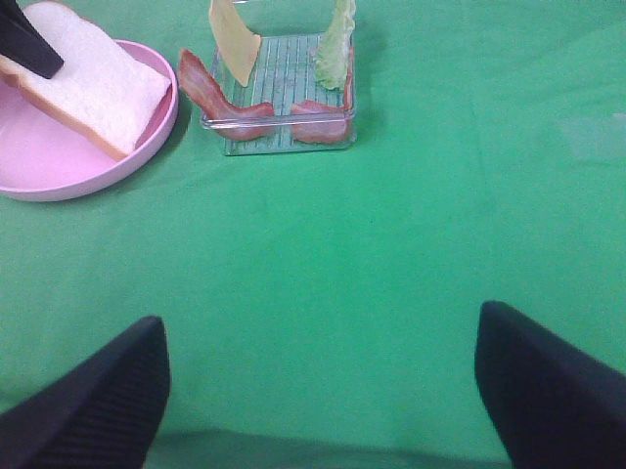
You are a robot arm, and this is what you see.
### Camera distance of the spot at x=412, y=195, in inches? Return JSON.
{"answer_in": 15.7}

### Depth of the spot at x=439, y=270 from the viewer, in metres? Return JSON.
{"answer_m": 0.359}

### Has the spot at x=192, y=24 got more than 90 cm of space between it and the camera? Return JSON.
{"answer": false}

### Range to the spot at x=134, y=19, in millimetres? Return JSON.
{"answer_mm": 590}

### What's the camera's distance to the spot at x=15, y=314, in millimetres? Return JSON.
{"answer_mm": 378}

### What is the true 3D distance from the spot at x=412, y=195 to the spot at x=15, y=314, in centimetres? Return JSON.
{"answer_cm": 32.3}

